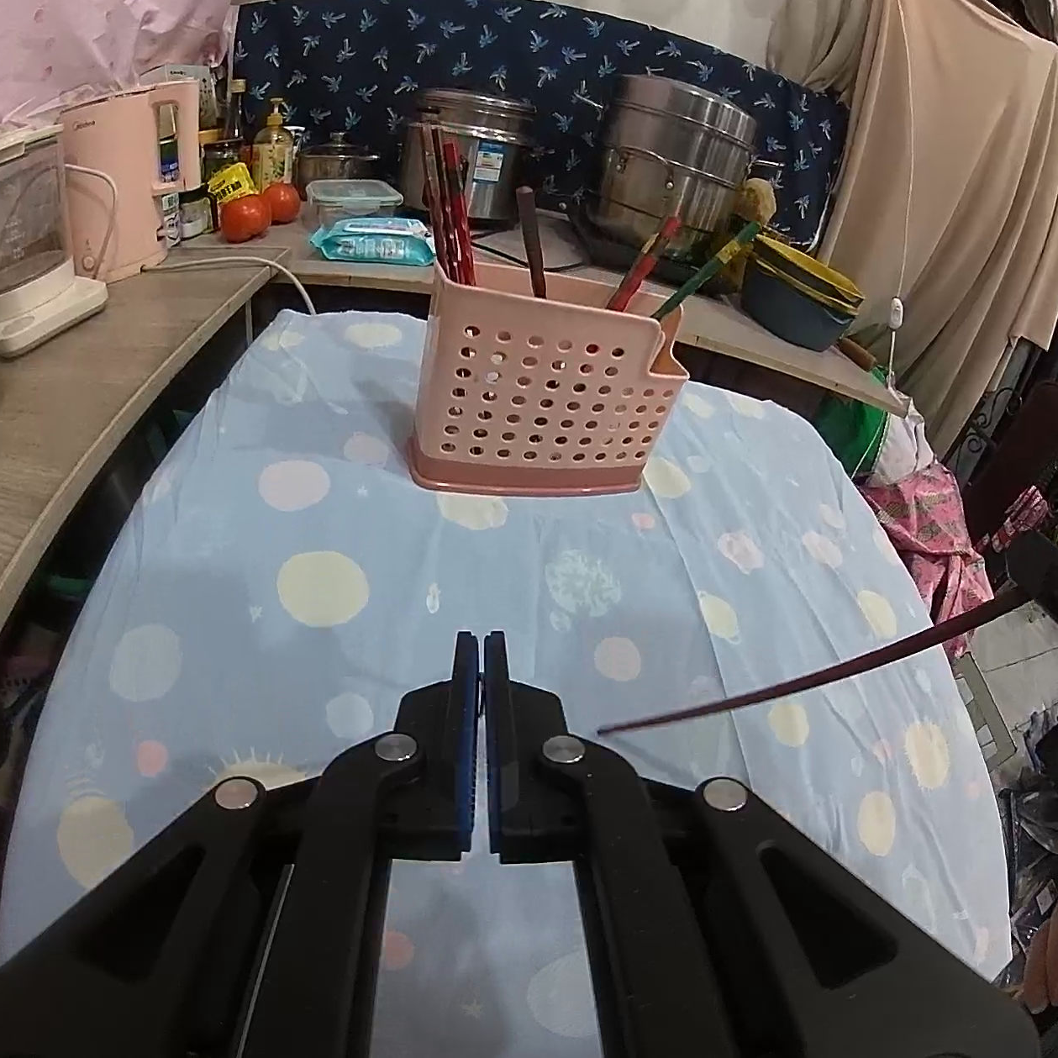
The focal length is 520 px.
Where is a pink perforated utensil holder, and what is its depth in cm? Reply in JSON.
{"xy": [552, 396], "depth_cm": 31.9}
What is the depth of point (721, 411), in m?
0.541
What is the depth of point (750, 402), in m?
0.584
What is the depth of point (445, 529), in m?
0.329
